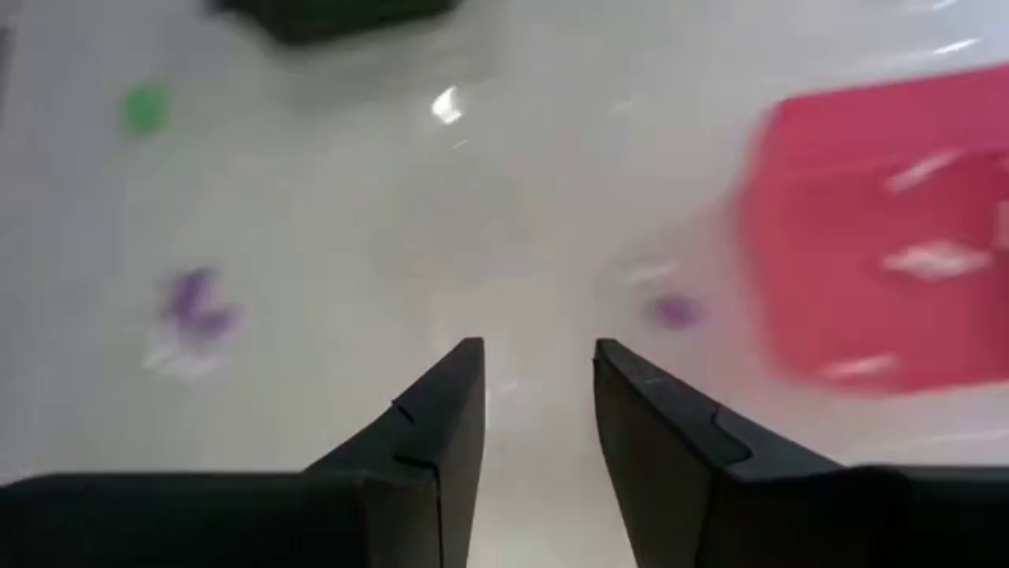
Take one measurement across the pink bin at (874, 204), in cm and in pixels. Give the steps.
True size: about 13.9 cm
Edges: (874, 87), (874, 392)
Size in pixels = 392 - 87 = 305 px
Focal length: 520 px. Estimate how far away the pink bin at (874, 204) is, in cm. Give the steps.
Distance from the camera = focal length * true size / size in pixels = 520 * 13.9 / 305 = 23.7 cm
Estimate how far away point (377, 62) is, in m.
0.332
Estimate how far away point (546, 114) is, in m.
0.304
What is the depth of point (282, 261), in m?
0.302
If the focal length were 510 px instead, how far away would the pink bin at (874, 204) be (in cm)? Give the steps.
Distance from the camera = focal length * true size / size in pixels = 510 * 13.9 / 305 = 23.2 cm
